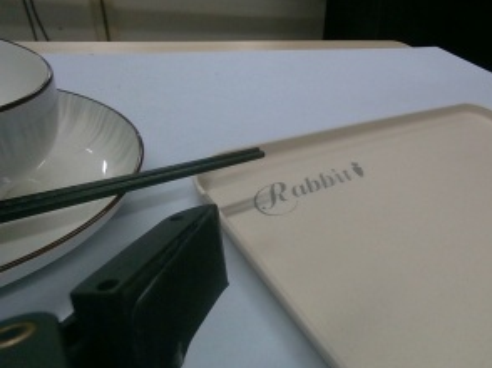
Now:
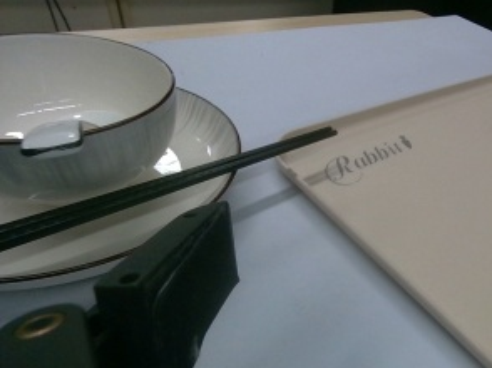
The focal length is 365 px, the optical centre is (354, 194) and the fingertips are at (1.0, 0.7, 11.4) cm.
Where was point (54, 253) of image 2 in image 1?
out of view
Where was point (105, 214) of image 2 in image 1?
out of view
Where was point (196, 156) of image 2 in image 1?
[86, 172]
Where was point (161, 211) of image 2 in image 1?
[23, 240]
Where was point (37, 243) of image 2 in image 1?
out of view
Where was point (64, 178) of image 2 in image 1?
out of view
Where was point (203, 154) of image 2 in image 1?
[95, 170]
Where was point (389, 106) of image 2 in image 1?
[343, 130]
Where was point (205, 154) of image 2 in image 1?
[98, 170]
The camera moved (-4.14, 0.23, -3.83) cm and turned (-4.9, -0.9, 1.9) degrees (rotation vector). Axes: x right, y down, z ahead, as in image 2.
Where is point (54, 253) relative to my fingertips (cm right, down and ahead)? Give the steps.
Match in image 1: out of view, so can't triangulate
Estimated depth ≈ 18.4 cm
Right of the camera ≈ -15.4 cm
Down from the camera ≈ 3.0 cm
Offset = (right, down, depth) − fingertips = (-15.4, 3.0, 18.4) − (1.0, 0.7, 11.4) = (-16.4, 2.3, 7.0) cm
Between the fingers? no
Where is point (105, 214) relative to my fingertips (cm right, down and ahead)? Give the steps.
Match in image 1: out of view, so can't triangulate
Estimated depth ≈ 16.7 cm
Right of the camera = (x − centre x) × depth / focal length = (105 − 354) × 16.7 / 365 = -11.4 cm
Down from the camera = (y − centre y) × depth / focal length = (214 − 194) × 16.7 / 365 = 0.9 cm
Offset = (right, down, depth) − fingertips = (-11.4, 0.9, 16.7) − (1.0, 0.7, 11.4) = (-12.4, 0.2, 5.3) cm
Between the fingers? no
